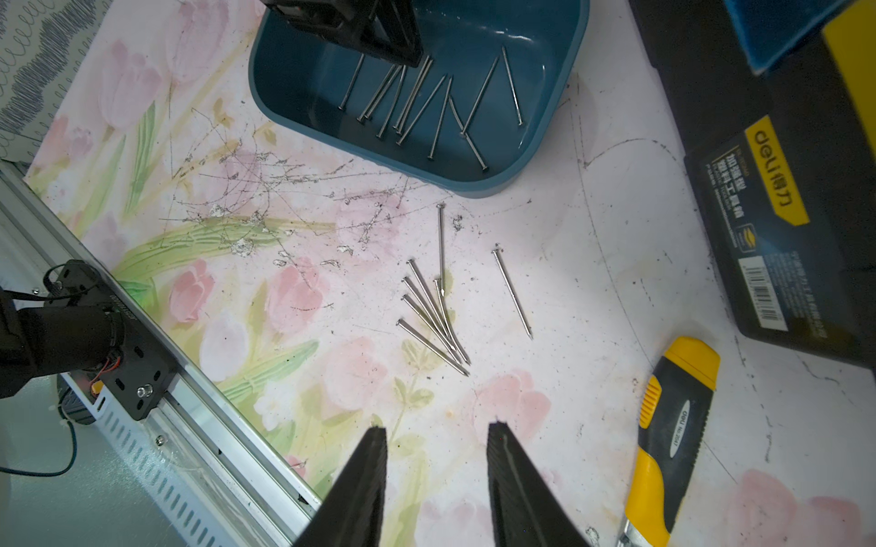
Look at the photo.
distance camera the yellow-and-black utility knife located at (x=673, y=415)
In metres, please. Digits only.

0.207

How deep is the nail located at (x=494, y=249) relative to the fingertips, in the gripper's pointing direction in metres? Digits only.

0.179

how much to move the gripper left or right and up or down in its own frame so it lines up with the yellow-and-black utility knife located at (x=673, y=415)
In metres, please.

right: 0.161; down: 0.088

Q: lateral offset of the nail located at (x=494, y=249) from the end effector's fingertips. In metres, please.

right: 0.050

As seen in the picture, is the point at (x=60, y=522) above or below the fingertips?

below

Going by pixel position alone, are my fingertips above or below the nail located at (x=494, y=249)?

below

